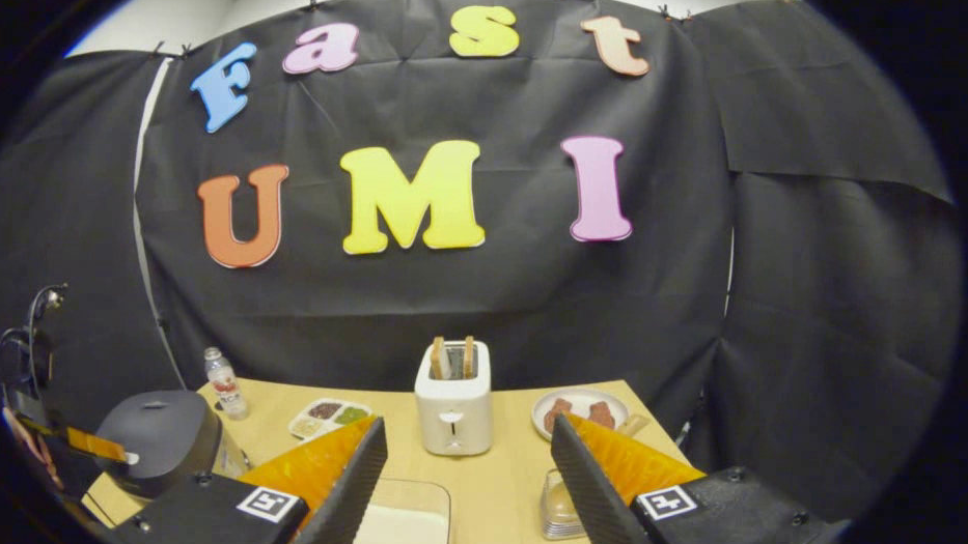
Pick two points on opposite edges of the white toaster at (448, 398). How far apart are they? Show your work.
Real size ≈ 11.9 cm
Opposite edges: (416, 400), (490, 397)
Apparent size = √((490 − 416)² + (400 − 397)²) = 74 px
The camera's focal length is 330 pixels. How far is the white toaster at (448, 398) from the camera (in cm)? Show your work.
Distance from the camera = focal length × real size / apparent size = 330 × 11.9 / 74 = 53.1 cm
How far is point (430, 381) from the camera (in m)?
0.55
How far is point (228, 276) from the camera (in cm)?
80.1
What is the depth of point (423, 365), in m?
0.61
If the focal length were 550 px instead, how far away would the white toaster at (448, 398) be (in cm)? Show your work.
Distance from the camera = focal length × real size / apparent size = 550 × 11.9 / 74 = 88.4 cm
